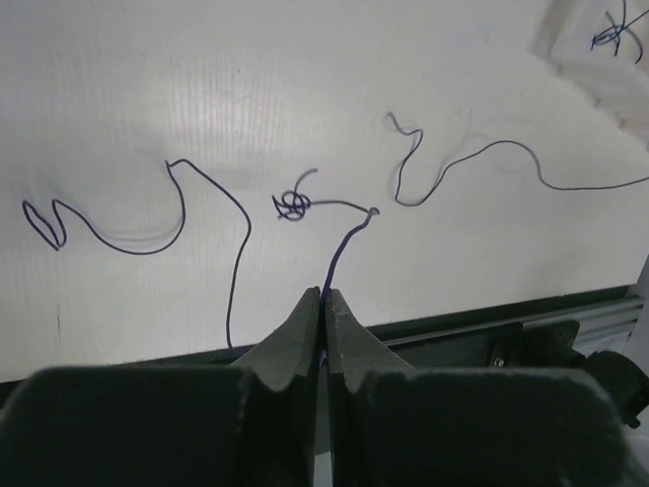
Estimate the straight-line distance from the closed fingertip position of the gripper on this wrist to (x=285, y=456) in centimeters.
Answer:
9.5

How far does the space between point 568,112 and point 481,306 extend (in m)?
0.255

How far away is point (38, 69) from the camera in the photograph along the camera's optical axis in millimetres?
236

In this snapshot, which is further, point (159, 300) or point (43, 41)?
point (159, 300)

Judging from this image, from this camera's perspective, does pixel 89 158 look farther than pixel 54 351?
No

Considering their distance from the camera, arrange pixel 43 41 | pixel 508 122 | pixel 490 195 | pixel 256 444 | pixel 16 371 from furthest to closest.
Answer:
pixel 490 195 > pixel 508 122 > pixel 16 371 > pixel 43 41 > pixel 256 444

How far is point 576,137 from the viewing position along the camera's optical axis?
481 millimetres

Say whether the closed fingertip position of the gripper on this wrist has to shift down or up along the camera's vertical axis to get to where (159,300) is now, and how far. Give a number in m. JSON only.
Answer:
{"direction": "down", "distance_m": 0.024}

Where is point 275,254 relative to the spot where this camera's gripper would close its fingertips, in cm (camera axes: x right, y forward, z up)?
(-4.4, 20.5, 1.3)

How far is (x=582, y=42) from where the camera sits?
1.229 feet

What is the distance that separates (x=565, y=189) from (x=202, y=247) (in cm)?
45.5

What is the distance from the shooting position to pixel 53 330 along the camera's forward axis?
293 millimetres

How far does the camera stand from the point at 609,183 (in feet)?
1.798

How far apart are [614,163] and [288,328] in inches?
23.96

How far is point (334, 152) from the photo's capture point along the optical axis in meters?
0.344

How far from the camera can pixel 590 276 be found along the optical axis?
2.021 ft

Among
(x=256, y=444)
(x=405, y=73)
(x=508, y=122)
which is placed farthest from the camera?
(x=508, y=122)

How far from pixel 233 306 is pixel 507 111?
34.2cm

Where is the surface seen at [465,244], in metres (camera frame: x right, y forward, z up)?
(0.161, 0.460, 0.007)

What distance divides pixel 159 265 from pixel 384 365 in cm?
27.5

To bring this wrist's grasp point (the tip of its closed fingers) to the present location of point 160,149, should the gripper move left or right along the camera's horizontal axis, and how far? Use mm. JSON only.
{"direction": "left", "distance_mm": 117}

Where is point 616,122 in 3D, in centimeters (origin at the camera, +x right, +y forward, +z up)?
(36.9, 50.2, 16.3)

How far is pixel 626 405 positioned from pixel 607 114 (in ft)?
1.159

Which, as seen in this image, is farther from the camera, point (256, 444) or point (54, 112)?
point (54, 112)

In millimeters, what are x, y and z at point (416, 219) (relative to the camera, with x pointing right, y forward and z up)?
(93, 413, 31)

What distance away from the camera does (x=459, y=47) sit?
36.1 centimetres

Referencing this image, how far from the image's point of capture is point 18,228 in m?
0.261
